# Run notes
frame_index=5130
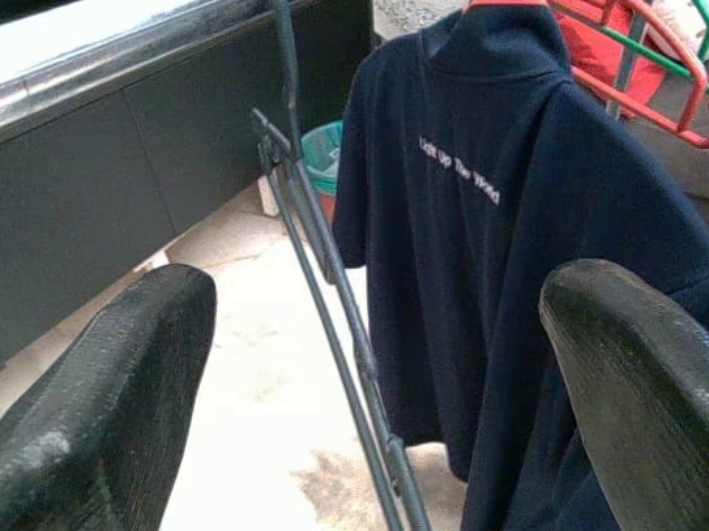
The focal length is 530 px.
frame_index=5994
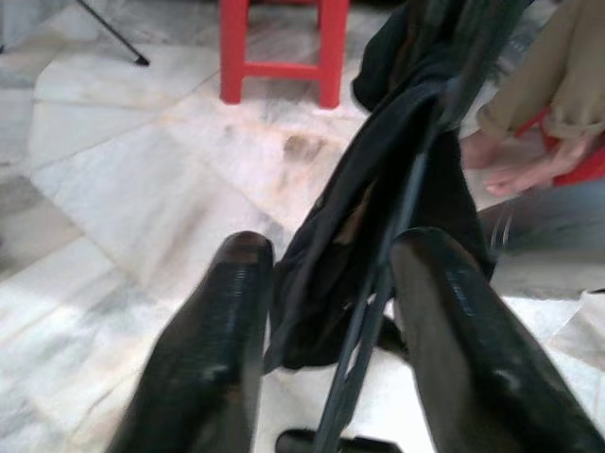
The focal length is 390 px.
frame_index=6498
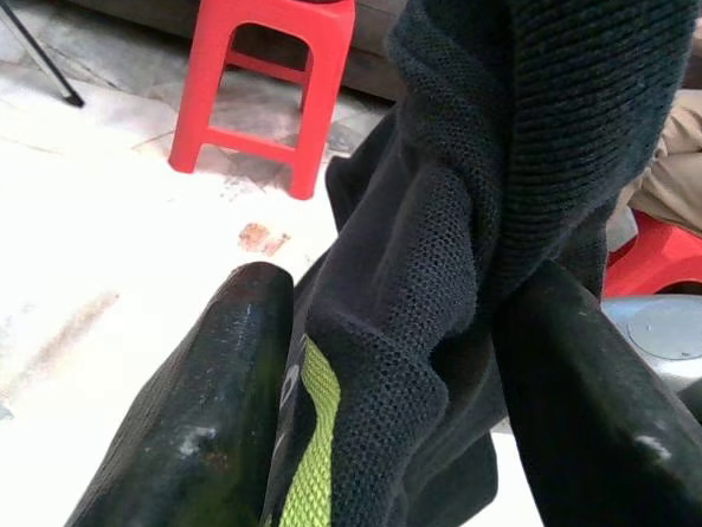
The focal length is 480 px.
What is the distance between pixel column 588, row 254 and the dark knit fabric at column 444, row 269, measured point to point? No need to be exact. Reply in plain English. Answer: The distance of pixel column 588, row 254 from the dark knit fabric at column 444, row 269 is about 53 millimetres.
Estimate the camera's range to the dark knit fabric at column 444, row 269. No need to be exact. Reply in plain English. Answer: The depth of the dark knit fabric at column 444, row 269 is 66 millimetres.
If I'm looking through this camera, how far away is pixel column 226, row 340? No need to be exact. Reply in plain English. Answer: In camera coordinates, pixel column 226, row 340 has a depth of 66 millimetres.
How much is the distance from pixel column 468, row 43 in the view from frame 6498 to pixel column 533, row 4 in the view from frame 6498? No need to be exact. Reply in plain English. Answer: The actual distance between pixel column 468, row 43 in the view from frame 6498 and pixel column 533, row 4 in the view from frame 6498 is close to 11 millimetres.
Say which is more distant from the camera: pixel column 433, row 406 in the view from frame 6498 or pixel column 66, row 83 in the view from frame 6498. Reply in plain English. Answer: In terms of distance to the camera, between pixel column 433, row 406 in the view from frame 6498 and pixel column 66, row 83 in the view from frame 6498 the larger belongs to pixel column 66, row 83 in the view from frame 6498.
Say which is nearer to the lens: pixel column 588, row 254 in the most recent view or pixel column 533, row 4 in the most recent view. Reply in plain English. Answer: Looking at pixel column 588, row 254 in the most recent view and pixel column 533, row 4 in the most recent view, what sits nearer the lens is pixel column 533, row 4 in the most recent view.
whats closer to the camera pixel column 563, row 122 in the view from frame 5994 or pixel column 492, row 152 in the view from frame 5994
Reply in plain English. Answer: Measured from the camera, the closer of pixel column 563, row 122 in the view from frame 5994 and pixel column 492, row 152 in the view from frame 5994 is pixel column 563, row 122 in the view from frame 5994.
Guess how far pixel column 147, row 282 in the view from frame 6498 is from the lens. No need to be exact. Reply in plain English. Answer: Measured from the camera, pixel column 147, row 282 in the view from frame 6498 is 891 millimetres away.
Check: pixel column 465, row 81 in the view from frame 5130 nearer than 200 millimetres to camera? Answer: no
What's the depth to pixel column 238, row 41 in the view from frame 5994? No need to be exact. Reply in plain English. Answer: The z-distance from the camera to pixel column 238, row 41 in the view from frame 5994 is 902 millimetres.
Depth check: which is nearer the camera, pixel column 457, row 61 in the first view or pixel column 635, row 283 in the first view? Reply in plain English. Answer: In the depth comparison of pixel column 457, row 61 in the first view and pixel column 635, row 283 in the first view, the closer one is pixel column 635, row 283 in the first view.
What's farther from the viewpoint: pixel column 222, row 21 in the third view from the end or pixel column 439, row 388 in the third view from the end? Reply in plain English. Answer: For pixel column 222, row 21 in the third view from the end versus pixel column 439, row 388 in the third view from the end, the deeper object is pixel column 439, row 388 in the third view from the end.
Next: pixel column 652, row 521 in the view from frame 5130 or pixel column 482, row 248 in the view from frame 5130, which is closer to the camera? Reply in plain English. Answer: When pixel column 652, row 521 in the view from frame 5130 and pixel column 482, row 248 in the view from frame 5130 are compared by distance to the camera, the closer is pixel column 652, row 521 in the view from frame 5130.
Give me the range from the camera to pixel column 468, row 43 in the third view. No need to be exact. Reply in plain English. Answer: Measured from the camera, pixel column 468, row 43 in the third view is 69 millimetres away.
